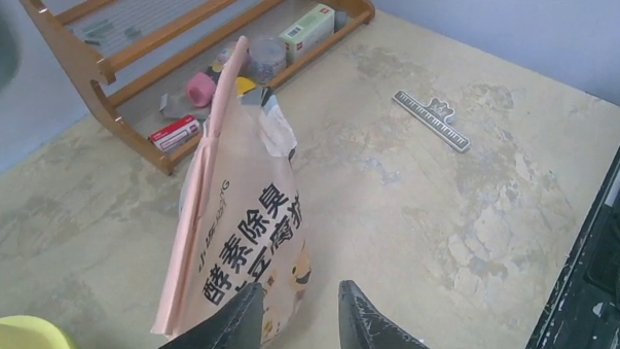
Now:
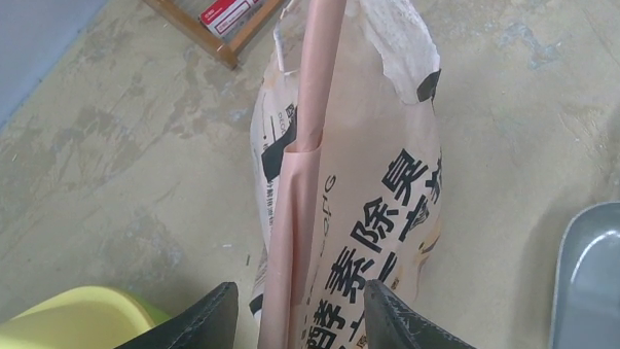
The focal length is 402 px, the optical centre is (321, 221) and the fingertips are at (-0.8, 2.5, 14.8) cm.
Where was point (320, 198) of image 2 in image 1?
[220, 189]
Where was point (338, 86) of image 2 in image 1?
[232, 134]
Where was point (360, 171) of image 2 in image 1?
[244, 187]
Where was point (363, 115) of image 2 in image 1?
[246, 153]
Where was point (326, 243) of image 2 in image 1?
[222, 221]
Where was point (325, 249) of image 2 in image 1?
[220, 224]
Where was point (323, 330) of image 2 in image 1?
[216, 289]
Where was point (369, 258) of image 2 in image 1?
[249, 247]
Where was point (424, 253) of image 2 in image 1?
[298, 283]
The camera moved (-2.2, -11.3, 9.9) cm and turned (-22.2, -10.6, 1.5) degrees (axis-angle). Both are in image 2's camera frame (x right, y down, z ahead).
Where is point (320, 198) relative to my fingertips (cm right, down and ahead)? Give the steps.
Match in image 1: (220, 189)
Lens distortion: small
Corrected for the turn = (220, 189) rotated by (22.2, 10.6, -1.5) degrees = (287, 24)
Parallax in y = 24 − 198 = -174 px
Pixels from centre = 24 − 221 = -197 px
Depth = (focal length × move down − pixels from centre × move ahead) / parallax = (402 × (-11.3) − (-197) × 9.9) / (-174) = (-4542.6 − (-1950.3)) / (-174) = -2592.3 / (-174) = 14.9 cm
Right of the camera = (x − centre x) × depth / focal length = (320 − 321) × 14.9 / 402 = 0.0 cm
Down from the camera = (y − centre y) × depth / focal length = (198 − 221) × 14.9 / 402 = -0.9 cm
Offset = (right, down, depth) − fingertips = (0.0, -0.9, 14.9) − (-0.8, 2.5, 14.8) = (0.8, -3.4, 0.1) cm
Between the fingers? no
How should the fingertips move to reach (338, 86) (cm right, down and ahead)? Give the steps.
Match in image 1: (232, 134)
Lens distortion: small
Corrected for the turn = (232, 134) rotated by (22.2, 10.6, -1.5) degrees = (295, -47)
Parallax in y = -47 − 86 = -133 px
Pixels from centre = -47 − 221 = -268 px
Depth = (focal length × move down − pixels from centre × move ahead) / parallax = (402 × (-11.3) − (-268) × 9.9) / (-133) = (-4542.6 − (-2653.2)) / (-133) = -1889.4 / (-133) = 14.2 cm
Right of the camera = (x − centre x) × depth / focal length = (338 − 321) × 14.2 / 402 = 0.6 cm
Down from the camera = (y − centre y) × depth / focal length = (86 − 221) × 14.2 / 402 = -4.8 cm
Offset = (right, down, depth) − fingertips = (0.6, -4.8, 14.2) − (-0.8, 2.5, 14.8) = (1.4, -7.3, -0.6) cm
Between the fingers? no
